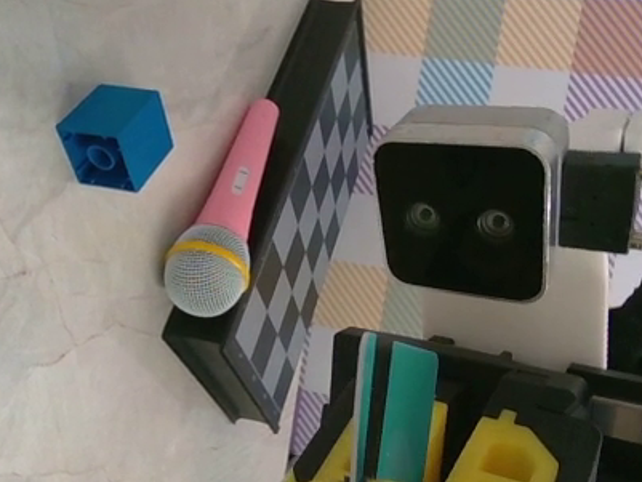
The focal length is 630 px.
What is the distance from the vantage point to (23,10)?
25.7 centimetres

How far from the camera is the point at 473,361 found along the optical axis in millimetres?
161

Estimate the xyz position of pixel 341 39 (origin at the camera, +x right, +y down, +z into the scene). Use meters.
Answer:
(0.019, -0.173, 0.552)

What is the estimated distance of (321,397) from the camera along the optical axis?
0.816 metres

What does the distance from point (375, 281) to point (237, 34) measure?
0.420 m

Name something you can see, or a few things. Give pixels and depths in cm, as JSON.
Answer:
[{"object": "teal card", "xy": [397, 405], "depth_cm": 11.2}, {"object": "checkerboard", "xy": [309, 181], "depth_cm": 52.1}, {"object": "pink microphone", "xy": [224, 215], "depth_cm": 40.1}, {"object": "blue block", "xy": [112, 136], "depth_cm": 28.8}]

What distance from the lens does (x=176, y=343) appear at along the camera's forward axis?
0.412 meters

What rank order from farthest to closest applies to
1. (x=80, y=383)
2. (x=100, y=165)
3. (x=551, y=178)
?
(x=80, y=383), (x=100, y=165), (x=551, y=178)

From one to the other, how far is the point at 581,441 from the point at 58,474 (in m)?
0.282

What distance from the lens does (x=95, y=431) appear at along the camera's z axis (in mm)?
348

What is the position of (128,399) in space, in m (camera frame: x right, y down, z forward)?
(-0.115, 0.095, 0.377)

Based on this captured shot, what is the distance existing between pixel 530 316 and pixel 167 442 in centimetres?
33.4

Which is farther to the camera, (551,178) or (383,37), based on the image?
(383,37)

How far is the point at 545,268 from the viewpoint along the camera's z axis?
5.63 inches

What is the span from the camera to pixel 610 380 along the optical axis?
0.519 feet

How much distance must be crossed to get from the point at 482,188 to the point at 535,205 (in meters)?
0.012

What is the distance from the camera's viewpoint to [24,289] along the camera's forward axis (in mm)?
279

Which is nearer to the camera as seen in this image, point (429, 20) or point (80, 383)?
point (80, 383)
